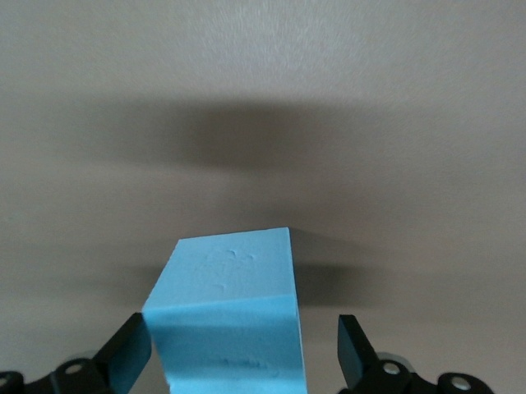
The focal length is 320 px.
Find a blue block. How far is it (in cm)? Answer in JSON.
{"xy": [222, 316], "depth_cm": 12.6}
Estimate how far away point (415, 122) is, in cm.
15.9
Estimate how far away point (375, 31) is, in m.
0.145
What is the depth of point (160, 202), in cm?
17.5
